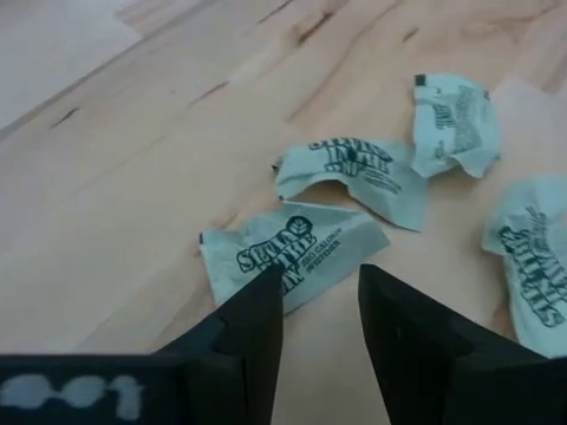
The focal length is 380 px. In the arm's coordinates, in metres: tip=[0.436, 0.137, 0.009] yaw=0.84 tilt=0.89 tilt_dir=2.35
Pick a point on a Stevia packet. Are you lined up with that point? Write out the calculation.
Stevia packet: pixel (292, 255)
Going straight down, the gripper lands at: (321, 290)
Offset right in the picture: about -0.009 m
Offset up in the picture: about 0.010 m
Picture right, in the arm's axes = (cos(yaw), sin(yaw)) = (cos(0.84), sin(0.84)) = (0.667, 0.745)
Picture up, in the arm's axes = (-sin(yaw), cos(yaw)) = (-0.745, 0.667)
Move = offset right * picture right + offset up * picture up = -0.009 * (0.667, 0.745) + 0.010 * (-0.745, 0.667) = (-0.013, 0.000) m
Target = tip + move = (0.436, 0.137) + (-0.013, 0.000) = (0.423, 0.137) m
Distance to move = sqrt((-0.013)^2 + 0.000^2) = 0.013 m
Lined up (within 0.02 m)? 0.013 < 0.02, so yes
